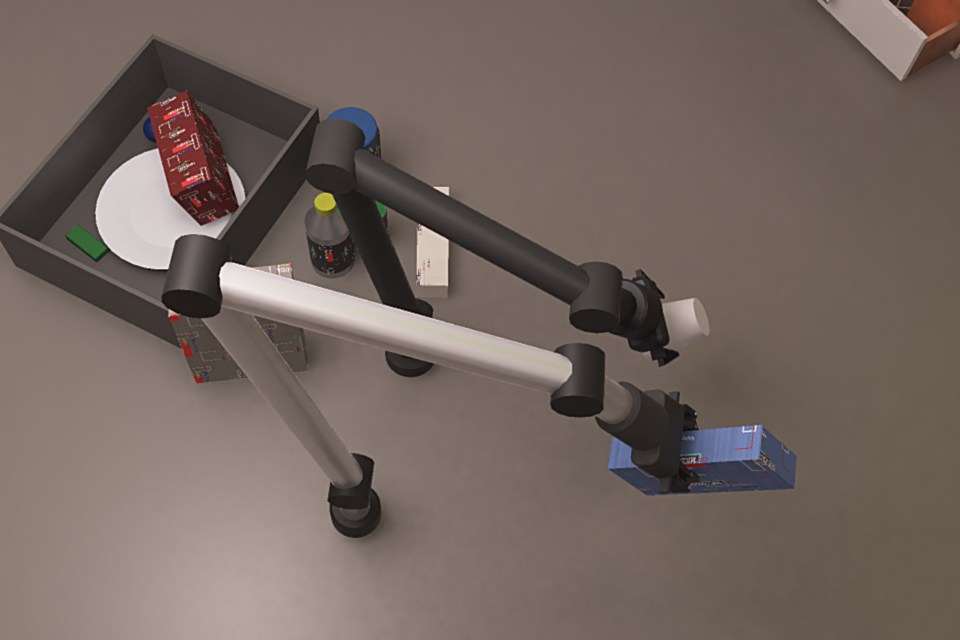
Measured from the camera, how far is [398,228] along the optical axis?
1.800 metres

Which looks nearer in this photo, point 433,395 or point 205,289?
point 205,289

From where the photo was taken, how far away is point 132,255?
173.3 cm

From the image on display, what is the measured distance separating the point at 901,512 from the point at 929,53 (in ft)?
2.680

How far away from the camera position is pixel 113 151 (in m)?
1.838

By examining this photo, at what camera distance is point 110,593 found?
4.963 ft

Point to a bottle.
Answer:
[328,239]

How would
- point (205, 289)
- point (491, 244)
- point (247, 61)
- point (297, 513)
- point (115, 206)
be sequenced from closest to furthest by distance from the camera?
point (205, 289)
point (491, 244)
point (297, 513)
point (115, 206)
point (247, 61)

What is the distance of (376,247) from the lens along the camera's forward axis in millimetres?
1405

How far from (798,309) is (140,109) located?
108.7cm

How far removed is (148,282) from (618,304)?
2.580 feet

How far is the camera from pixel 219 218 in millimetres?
1782

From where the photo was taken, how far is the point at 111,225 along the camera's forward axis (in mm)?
1759

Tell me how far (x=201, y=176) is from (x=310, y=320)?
705mm

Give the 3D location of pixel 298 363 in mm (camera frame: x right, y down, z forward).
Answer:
(-260, 62, 1651)

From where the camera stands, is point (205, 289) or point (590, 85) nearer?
point (205, 289)

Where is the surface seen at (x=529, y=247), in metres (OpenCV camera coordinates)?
(0.055, -0.081, 1.287)

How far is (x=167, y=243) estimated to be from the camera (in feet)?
5.776
